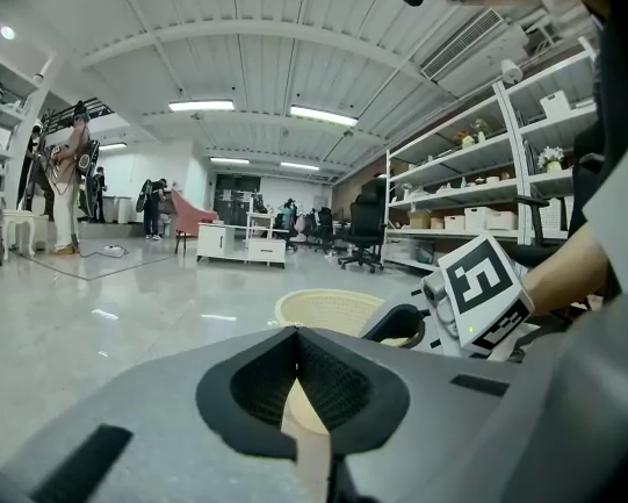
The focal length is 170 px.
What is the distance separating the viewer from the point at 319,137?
397.8 centimetres

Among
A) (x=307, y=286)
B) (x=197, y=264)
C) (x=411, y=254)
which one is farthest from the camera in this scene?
(x=411, y=254)

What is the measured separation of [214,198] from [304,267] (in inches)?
177.41

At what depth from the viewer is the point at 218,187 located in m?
4.921

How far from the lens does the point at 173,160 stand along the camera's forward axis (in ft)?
11.293

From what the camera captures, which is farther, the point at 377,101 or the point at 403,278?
the point at 377,101

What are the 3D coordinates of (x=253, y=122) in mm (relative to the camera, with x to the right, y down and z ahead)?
(-1231, -2742, 3039)

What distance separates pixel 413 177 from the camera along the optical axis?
7.776 feet

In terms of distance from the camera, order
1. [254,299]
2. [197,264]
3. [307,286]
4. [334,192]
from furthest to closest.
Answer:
[334,192], [197,264], [307,286], [254,299]

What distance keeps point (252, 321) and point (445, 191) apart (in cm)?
226.6

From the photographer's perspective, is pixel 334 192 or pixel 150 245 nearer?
pixel 150 245

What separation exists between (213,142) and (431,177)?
5358 mm

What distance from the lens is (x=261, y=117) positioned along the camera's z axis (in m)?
2.970

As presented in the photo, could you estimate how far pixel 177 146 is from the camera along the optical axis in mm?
3427

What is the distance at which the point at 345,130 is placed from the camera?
3.376m

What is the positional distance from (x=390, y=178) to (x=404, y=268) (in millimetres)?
1515

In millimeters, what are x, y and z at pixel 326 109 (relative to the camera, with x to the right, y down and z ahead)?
(309, -2749, 2841)

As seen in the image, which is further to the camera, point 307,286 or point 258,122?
point 258,122

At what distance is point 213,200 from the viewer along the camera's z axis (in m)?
4.893

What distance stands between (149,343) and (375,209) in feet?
9.222

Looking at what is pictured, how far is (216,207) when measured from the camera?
16.219ft

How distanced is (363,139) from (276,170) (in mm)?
2770

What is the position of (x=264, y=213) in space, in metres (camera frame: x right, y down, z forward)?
(-1.076, -0.832, 3.636)
